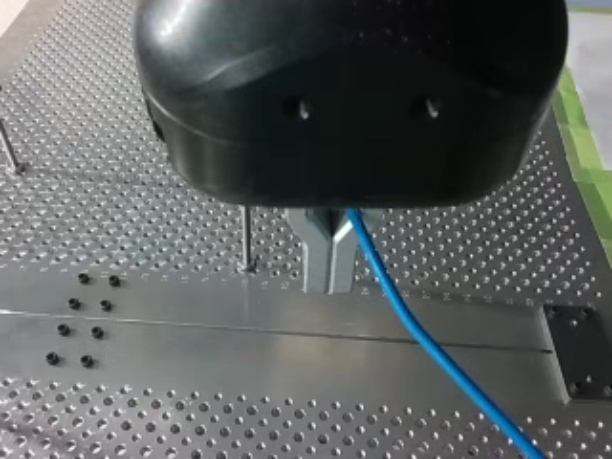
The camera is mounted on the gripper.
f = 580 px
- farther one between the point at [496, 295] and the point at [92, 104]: point at [92, 104]
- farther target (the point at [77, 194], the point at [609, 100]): point at [609, 100]
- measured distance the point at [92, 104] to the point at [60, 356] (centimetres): 39
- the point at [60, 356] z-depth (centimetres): 50
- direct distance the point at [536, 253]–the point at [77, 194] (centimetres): 50
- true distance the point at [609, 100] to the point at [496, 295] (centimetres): 43
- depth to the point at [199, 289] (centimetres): 56
